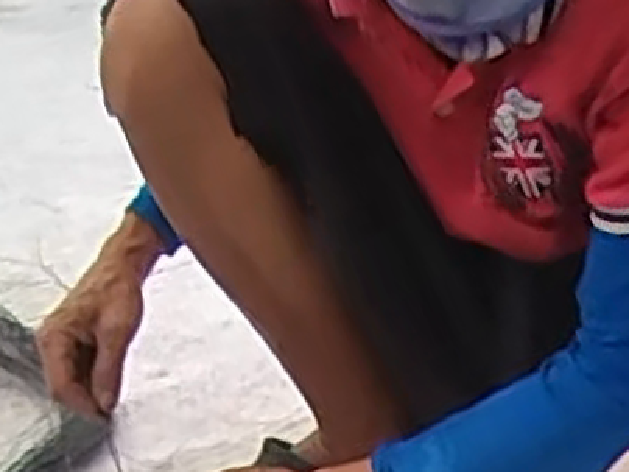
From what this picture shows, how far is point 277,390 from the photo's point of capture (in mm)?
1267

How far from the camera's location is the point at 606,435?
2.353ft

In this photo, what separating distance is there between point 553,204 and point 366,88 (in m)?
0.137

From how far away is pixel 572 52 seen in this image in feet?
2.202

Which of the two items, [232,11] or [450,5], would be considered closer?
[450,5]

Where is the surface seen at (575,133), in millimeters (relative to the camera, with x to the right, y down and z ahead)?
(144, -57, 698)

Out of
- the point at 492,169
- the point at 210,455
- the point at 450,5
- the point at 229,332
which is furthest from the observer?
the point at 229,332

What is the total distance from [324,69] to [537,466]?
0.894ft

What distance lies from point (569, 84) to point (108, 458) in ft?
1.990

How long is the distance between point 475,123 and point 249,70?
5.62 inches

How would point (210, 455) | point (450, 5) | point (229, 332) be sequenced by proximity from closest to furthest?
point (450, 5), point (210, 455), point (229, 332)

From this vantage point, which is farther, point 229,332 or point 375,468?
point 229,332

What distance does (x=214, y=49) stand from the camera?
2.494 ft

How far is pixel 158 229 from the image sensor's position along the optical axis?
3.384 feet

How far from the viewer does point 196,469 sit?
113.4 centimetres

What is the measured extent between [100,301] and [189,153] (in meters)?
0.216

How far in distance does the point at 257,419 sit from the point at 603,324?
1.907ft

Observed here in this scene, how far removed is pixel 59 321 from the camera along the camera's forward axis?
3.171ft

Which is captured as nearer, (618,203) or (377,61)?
(618,203)

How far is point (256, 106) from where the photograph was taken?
0.786m

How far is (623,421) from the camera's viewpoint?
707 mm

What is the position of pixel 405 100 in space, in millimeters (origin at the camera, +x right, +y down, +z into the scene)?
(56, -84, 780)

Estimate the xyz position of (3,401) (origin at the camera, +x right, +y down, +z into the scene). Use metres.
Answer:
(-0.318, 0.169, 1.262)
